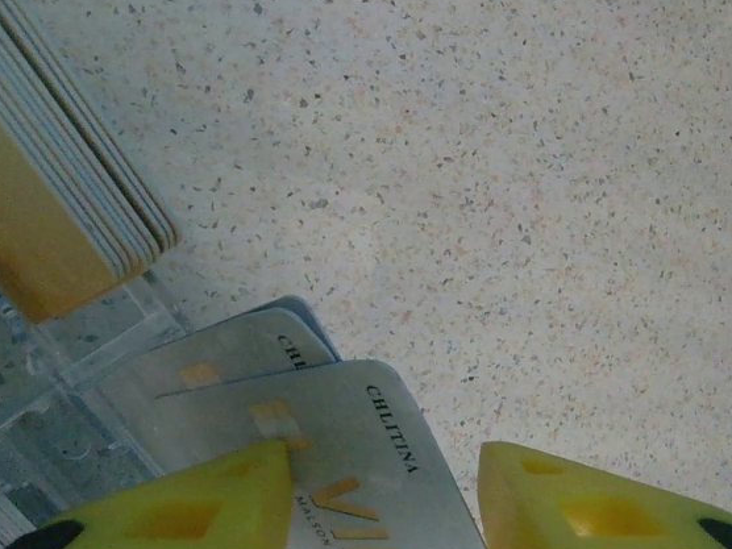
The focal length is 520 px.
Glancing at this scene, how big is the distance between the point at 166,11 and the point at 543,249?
185mm

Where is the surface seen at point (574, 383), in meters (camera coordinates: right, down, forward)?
(0.105, 0.055, 0.256)

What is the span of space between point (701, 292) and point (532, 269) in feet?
0.41

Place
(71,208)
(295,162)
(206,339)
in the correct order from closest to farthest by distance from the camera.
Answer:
(71,208) → (206,339) → (295,162)

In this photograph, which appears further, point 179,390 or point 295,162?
point 295,162

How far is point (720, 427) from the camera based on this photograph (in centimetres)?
30.3

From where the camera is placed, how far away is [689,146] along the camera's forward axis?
282mm

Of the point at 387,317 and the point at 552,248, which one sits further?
the point at 552,248

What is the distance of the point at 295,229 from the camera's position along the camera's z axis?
198 mm

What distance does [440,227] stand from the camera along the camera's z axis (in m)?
0.22

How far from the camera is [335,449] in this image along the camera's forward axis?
0.10 m

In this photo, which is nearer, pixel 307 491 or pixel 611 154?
pixel 307 491

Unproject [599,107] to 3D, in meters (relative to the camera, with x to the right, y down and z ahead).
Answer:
(0.117, -0.084, 0.255)

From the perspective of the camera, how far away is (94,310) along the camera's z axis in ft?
0.57

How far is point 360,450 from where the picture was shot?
0.10 m

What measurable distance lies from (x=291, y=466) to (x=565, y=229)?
0.655ft

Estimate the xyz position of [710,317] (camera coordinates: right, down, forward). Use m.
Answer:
(0.202, 0.025, 0.295)

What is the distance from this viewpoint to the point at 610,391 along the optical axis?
0.872ft

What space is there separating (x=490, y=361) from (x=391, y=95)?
0.12m

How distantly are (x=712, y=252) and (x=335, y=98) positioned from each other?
240 millimetres

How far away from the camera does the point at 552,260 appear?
24.7 cm

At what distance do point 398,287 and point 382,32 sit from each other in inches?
4.10

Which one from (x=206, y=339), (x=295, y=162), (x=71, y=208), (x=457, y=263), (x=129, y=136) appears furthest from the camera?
(x=457, y=263)
